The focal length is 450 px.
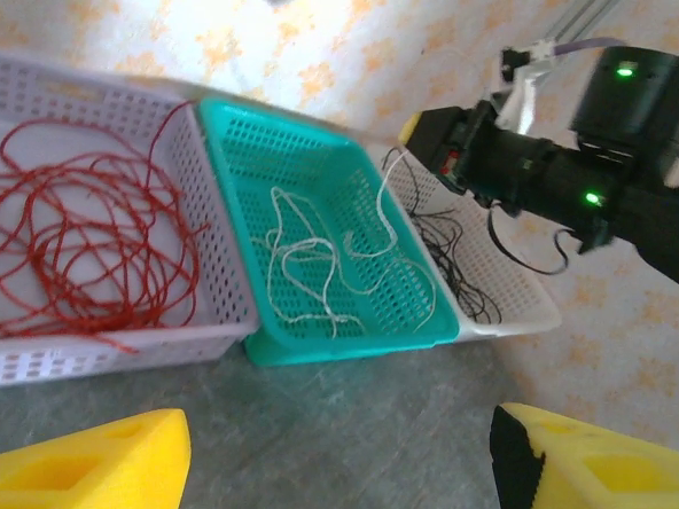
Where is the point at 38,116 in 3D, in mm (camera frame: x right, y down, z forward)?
(-336, -154, 496)

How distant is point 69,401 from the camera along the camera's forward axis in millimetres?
353

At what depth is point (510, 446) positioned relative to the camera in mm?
83

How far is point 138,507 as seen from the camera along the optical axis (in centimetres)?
7.2

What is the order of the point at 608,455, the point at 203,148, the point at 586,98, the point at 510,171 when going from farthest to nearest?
the point at 203,148 → the point at 510,171 → the point at 586,98 → the point at 608,455

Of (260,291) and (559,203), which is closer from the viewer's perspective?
(559,203)

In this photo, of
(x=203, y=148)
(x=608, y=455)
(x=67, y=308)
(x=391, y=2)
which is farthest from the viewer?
(x=391, y=2)

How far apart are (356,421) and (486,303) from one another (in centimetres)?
37.6

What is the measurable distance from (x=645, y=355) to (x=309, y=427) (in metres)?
0.495

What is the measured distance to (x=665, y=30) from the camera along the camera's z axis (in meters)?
0.629

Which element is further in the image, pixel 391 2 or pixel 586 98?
pixel 391 2

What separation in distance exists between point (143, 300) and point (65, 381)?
0.104 m

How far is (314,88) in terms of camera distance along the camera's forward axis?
0.636 metres

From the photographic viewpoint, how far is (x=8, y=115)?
482 mm

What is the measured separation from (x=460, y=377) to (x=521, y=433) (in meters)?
0.601

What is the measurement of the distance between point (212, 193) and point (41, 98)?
0.215 metres

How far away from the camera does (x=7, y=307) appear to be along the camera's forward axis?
14.44 inches

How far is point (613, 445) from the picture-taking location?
7.1 cm

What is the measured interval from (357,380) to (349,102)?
40.5cm

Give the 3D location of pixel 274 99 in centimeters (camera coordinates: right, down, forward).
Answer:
(-8.9, -21.4, 62.2)

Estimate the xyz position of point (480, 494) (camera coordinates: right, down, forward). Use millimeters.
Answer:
(166, 284, 527)

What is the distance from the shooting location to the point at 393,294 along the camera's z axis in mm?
592

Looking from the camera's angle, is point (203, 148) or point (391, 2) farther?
point (391, 2)
